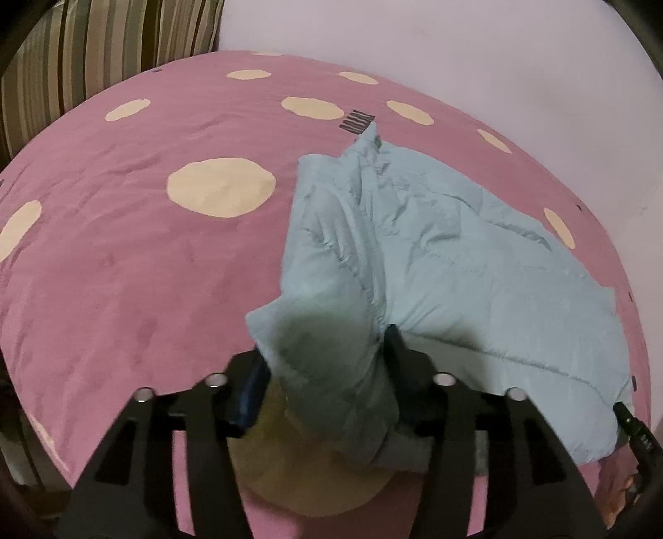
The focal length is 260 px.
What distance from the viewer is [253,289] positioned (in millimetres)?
160

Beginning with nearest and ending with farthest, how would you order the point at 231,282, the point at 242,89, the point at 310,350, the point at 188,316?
1. the point at 310,350
2. the point at 188,316
3. the point at 231,282
4. the point at 242,89

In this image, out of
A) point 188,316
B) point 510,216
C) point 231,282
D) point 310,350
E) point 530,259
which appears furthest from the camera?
point 510,216

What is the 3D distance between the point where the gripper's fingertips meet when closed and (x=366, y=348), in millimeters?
32

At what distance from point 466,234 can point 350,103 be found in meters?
0.372

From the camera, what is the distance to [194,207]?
0.189m

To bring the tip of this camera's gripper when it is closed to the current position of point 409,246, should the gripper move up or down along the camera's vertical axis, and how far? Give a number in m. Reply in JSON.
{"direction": "up", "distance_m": 0.050}

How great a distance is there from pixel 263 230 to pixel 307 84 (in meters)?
0.439

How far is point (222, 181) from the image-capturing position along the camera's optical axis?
215mm

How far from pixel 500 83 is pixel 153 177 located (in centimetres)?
86.6

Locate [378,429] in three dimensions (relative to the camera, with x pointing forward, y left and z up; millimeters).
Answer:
(90, -20, -65)

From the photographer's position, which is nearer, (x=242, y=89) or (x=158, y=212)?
(x=158, y=212)

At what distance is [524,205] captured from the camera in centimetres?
34.4

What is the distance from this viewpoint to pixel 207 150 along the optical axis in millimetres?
242

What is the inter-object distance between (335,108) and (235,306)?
38.4 centimetres

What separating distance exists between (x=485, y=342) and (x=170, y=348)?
18.1 centimetres

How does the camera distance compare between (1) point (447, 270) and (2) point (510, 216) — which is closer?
(1) point (447, 270)

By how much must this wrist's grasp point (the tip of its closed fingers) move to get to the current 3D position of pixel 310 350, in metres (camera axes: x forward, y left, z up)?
(-0.036, 0.007, 0.005)

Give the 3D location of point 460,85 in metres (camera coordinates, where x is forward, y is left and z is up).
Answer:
(0.542, -0.392, 0.556)

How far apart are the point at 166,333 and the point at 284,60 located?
31.70 inches

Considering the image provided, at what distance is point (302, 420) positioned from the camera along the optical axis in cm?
9.3

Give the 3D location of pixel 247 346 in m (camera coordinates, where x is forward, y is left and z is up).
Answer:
(0.139, 0.047, -0.043)

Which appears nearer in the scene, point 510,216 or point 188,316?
point 188,316

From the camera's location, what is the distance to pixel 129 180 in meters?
0.192

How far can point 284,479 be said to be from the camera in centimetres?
9.8

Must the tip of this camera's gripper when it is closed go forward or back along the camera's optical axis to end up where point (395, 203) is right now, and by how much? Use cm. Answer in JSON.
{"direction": "forward", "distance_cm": 4.2}

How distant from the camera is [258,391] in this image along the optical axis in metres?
0.078
